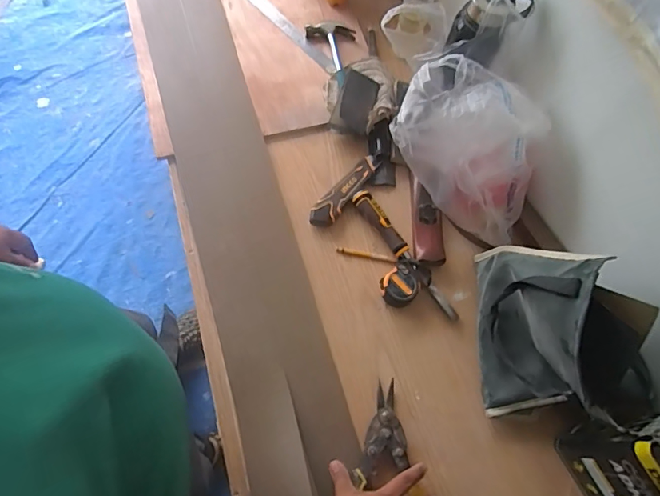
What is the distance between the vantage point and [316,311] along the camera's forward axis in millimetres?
764

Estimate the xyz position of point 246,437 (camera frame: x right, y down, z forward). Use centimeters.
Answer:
(-12.9, 29.1, 70.8)

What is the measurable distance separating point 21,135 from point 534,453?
1.748 metres

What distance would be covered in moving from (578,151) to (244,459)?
0.666 meters

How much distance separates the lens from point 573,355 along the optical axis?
22.60 inches

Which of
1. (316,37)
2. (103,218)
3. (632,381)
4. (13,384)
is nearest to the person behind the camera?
(13,384)

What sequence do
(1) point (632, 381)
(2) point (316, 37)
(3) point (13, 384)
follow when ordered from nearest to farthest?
(3) point (13, 384) → (1) point (632, 381) → (2) point (316, 37)

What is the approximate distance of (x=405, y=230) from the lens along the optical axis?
2.772 feet

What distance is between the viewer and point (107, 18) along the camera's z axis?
1757 millimetres

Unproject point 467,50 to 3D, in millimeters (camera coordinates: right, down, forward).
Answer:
(211, -302, 706)

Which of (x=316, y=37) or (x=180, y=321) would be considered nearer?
(x=316, y=37)

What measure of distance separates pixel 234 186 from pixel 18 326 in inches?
23.05

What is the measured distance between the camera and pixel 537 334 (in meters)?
0.661

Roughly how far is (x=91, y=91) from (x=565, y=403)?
171.3 cm

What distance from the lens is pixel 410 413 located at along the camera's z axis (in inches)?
27.95

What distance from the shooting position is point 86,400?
24.8 cm

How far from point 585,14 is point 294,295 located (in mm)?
575

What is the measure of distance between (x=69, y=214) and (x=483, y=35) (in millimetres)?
1326

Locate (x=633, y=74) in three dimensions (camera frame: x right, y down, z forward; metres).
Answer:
(0.372, -0.213, 0.565)

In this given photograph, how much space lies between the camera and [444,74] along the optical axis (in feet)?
2.328

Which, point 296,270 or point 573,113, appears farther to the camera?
point 296,270

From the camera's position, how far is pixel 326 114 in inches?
35.09

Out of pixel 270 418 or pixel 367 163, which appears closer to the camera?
pixel 270 418
